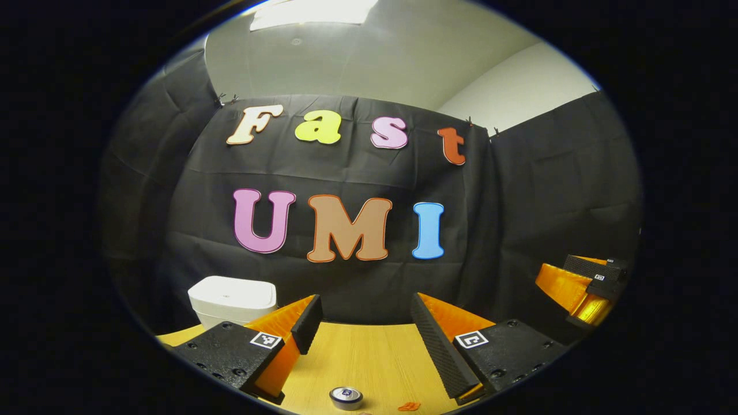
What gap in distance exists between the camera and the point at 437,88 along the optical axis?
1.464m

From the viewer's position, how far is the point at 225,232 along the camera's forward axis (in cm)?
61.8

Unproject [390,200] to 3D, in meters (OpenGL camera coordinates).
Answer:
(0.086, 0.043, -0.748)

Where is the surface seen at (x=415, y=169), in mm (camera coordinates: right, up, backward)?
(208, 204, -774)

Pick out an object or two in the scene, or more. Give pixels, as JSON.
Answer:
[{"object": "white desktop bin", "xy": [232, 298]}, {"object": "wooden table", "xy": [369, 357]}, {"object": "small orange scrap", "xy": [409, 406]}, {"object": "pop can", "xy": [346, 397]}]

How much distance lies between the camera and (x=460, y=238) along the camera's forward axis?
716mm

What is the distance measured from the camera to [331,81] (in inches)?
61.16

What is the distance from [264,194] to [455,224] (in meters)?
0.840

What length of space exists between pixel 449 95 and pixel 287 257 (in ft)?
7.395

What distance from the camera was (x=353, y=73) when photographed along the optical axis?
142.7cm

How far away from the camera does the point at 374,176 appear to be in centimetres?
75.5

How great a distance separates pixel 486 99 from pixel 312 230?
1.680m

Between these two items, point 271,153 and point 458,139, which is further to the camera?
point 458,139

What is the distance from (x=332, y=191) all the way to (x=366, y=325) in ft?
2.242

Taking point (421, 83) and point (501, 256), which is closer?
point (501, 256)

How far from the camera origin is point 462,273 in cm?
68.9

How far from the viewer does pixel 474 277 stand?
64.4cm

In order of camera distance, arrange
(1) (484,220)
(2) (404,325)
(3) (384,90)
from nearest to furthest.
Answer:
1. (2) (404,325)
2. (1) (484,220)
3. (3) (384,90)
